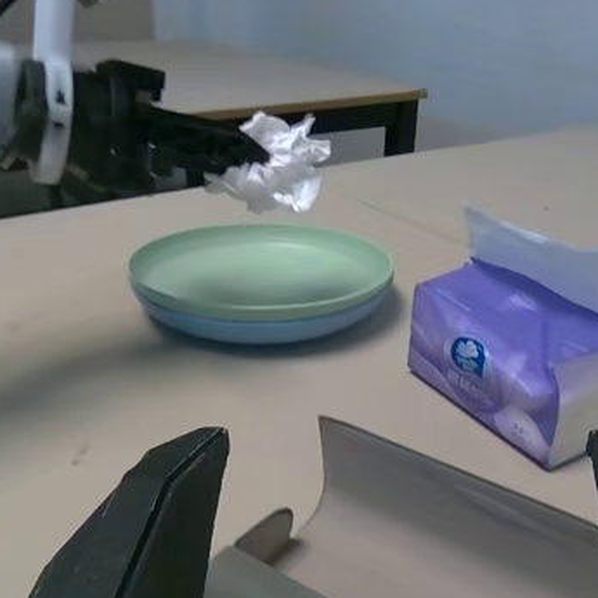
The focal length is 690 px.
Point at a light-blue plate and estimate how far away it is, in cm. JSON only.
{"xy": [243, 318], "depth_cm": 41.8}
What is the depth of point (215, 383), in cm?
40.7
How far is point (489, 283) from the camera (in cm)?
39.1
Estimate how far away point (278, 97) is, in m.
1.362
